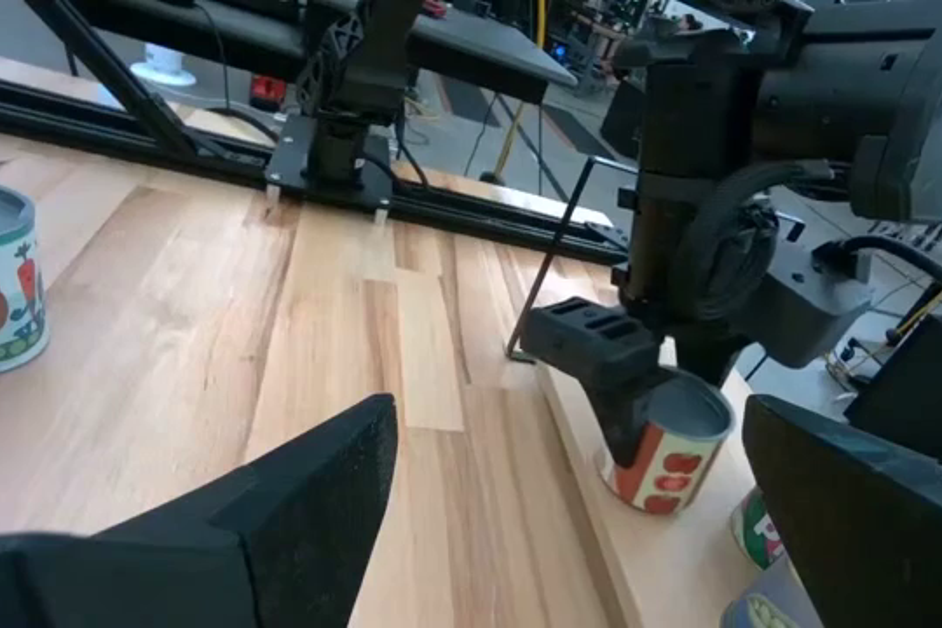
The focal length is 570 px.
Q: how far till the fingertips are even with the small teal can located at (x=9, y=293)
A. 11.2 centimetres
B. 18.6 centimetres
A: B.
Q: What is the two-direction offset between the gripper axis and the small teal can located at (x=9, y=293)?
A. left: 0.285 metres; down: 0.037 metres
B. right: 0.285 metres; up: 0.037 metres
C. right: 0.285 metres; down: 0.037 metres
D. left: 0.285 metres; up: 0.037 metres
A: A.
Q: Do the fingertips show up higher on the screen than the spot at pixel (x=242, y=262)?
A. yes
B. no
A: B.
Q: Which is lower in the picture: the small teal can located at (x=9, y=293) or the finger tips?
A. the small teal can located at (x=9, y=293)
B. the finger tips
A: B.
